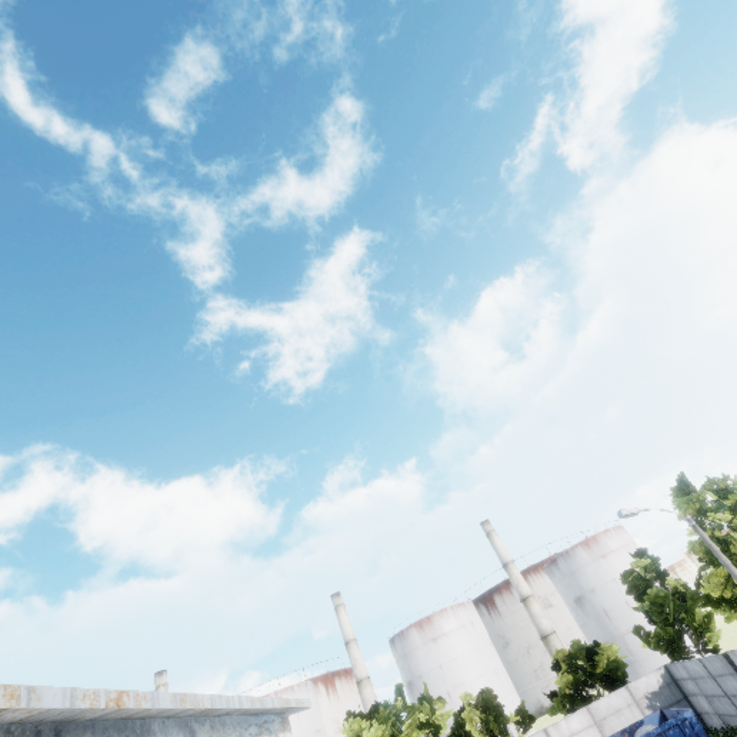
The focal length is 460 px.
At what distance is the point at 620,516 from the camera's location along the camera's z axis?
19084 millimetres

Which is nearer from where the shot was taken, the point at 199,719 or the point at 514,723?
the point at 199,719

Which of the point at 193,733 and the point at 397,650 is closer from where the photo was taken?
the point at 193,733

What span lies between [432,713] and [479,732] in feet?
18.8

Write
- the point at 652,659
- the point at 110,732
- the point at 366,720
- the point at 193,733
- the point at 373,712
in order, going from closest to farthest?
the point at 110,732 → the point at 193,733 → the point at 366,720 → the point at 373,712 → the point at 652,659

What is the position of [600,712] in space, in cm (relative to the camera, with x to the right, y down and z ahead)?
(1472, 2194, 2716)

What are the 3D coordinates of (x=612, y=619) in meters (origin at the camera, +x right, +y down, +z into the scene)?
(31.00, 32.27, 55.11)

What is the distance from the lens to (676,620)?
29.2m

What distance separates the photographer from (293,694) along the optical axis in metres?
57.4

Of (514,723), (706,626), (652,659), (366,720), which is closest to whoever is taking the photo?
(706,626)

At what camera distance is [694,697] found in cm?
2597

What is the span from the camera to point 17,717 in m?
3.92

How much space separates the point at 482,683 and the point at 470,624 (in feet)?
22.2

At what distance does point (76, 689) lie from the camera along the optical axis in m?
4.35

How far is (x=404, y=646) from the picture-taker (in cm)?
5787

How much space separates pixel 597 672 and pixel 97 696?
119ft

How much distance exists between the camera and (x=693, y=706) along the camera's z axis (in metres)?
26.4

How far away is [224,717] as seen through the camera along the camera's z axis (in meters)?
7.45

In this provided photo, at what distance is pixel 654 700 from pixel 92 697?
35.5 m

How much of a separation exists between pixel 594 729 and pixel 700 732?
7.92 m

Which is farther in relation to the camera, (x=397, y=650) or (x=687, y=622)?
(x=397, y=650)

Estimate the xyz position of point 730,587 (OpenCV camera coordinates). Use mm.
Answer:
(16415, 10089, 19556)

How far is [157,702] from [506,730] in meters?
33.6
